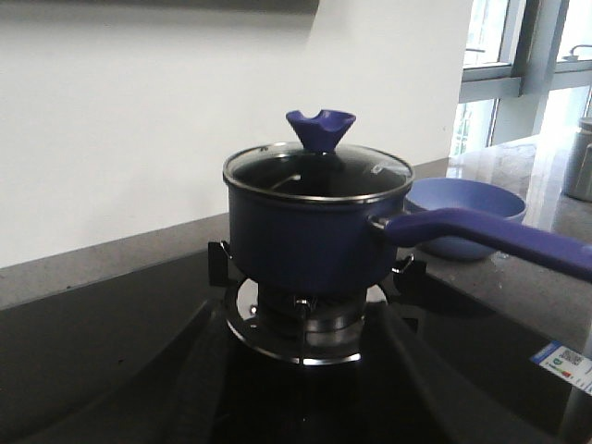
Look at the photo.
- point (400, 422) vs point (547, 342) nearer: Point (400, 422)
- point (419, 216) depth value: 0.321 m
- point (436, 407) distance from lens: 0.068 m
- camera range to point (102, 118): 0.531 m
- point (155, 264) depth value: 0.530 m
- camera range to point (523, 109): 1.696 m
